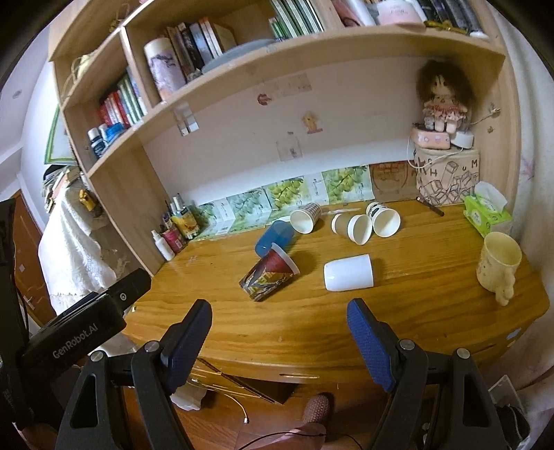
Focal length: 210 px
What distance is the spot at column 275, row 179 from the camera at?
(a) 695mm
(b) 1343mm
(a)
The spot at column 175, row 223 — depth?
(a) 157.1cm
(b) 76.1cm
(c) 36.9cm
(b)
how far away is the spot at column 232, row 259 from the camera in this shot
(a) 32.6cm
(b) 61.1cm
(b)
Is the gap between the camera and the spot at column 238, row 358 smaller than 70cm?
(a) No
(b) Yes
(b)
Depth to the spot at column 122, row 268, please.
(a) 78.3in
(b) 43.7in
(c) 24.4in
(c)
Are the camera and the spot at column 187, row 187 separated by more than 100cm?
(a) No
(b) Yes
(a)
